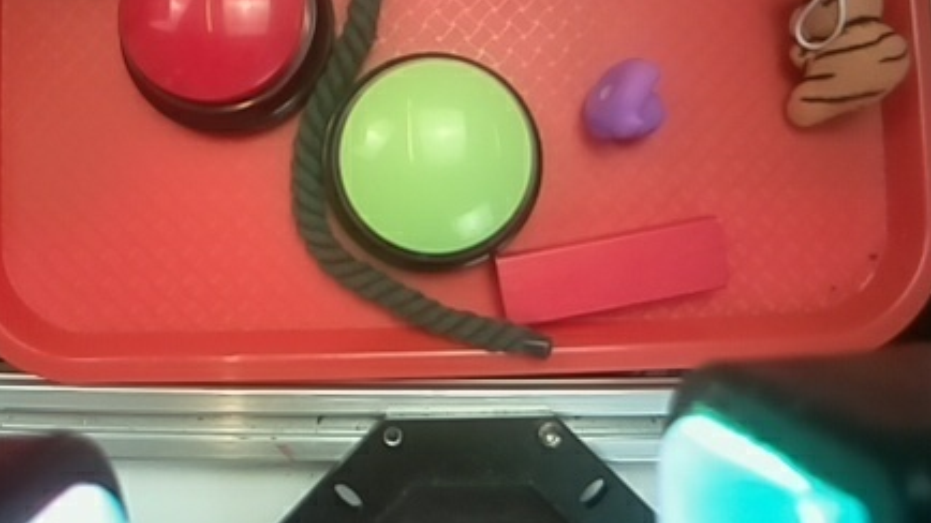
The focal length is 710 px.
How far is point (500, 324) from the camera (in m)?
0.28
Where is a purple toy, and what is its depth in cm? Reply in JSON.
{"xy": [621, 108], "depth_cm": 26.7}
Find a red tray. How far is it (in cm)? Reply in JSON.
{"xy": [125, 247], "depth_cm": 29.0}
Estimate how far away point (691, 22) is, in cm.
29.6
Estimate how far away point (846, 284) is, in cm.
29.3
